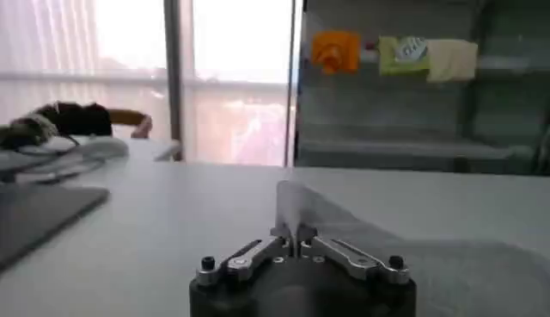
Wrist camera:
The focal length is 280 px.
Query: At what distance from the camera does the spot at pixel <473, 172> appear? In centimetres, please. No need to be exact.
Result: 144 centimetres.
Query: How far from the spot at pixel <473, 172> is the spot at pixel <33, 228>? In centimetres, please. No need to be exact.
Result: 170 centimetres.
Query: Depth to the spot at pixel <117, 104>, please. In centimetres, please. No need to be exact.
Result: 178 centimetres.
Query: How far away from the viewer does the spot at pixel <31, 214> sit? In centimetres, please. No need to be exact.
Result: 35 centimetres.
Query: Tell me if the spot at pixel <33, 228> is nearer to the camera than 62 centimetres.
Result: Yes.
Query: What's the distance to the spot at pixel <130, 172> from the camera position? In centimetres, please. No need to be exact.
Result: 56 centimetres.
